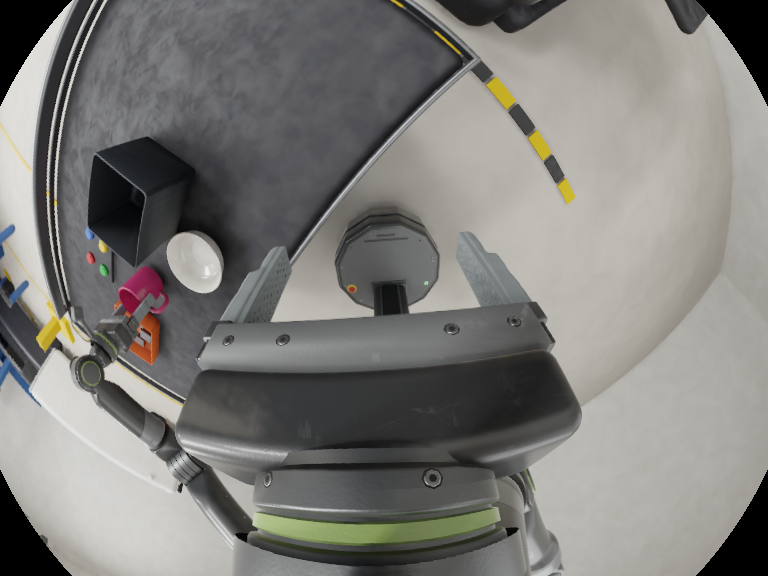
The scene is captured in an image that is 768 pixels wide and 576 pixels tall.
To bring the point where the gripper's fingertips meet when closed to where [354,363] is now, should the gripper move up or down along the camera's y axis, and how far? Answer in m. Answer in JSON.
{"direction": "down", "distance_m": 0.043}

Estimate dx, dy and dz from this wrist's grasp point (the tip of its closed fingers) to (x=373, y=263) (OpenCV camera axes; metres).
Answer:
(-0.041, -0.091, 1.030)

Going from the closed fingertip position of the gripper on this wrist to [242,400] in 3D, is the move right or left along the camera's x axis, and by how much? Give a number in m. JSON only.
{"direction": "left", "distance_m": 0.028}

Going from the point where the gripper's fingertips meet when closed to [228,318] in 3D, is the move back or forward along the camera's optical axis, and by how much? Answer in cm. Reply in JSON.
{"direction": "back", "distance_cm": 6.2}

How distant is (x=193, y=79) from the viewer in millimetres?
224

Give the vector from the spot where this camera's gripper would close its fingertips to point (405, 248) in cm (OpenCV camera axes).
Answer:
(10.6, -15.6, 99.0)

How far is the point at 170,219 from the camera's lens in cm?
32.2

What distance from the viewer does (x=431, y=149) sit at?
1113 millimetres

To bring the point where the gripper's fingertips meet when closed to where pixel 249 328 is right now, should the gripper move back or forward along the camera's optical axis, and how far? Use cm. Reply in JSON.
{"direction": "back", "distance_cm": 8.5}

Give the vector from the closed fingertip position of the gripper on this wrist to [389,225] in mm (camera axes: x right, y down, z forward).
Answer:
(32, -247, 924)

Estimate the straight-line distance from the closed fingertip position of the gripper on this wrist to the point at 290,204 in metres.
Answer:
0.278

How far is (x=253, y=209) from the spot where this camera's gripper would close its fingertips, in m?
0.316

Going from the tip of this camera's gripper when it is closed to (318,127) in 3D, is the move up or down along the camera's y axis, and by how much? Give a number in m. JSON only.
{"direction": "up", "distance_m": 0.205}

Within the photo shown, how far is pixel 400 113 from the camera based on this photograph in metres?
0.302

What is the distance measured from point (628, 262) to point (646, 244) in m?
0.290

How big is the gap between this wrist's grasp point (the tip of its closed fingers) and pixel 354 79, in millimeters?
284

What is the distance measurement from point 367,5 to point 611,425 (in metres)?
5.584

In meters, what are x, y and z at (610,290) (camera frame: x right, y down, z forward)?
(2.118, 0.023, 1.735)

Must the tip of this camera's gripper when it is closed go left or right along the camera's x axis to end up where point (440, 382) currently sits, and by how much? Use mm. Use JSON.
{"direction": "right", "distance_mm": 21}

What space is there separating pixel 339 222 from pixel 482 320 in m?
1.335
